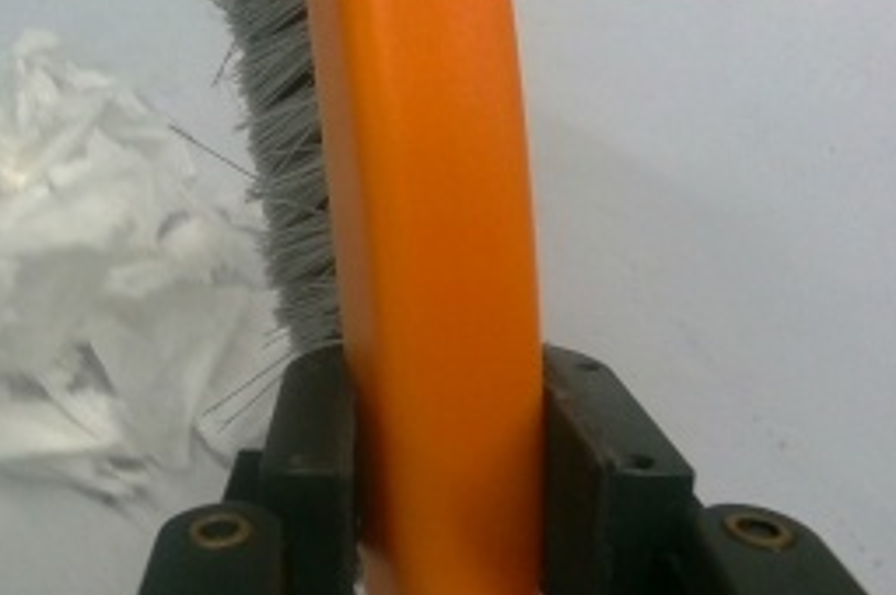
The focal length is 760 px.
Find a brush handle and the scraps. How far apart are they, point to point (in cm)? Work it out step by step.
Brush handle: pixel (428, 299), depth ≈ 8.5 cm
Scraps: pixel (29, 281), depth ≈ 22.4 cm
Offset across the image ≈ 10.9 cm
Depth offset = 22.4 - 8.5 = 13.9 cm
Straight-line distance = √(offset across the image² + depth offset²) = √(10.9² + 13.9²) = 17.7 cm
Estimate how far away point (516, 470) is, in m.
0.09
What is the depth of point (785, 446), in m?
0.20
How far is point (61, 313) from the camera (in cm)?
21.9
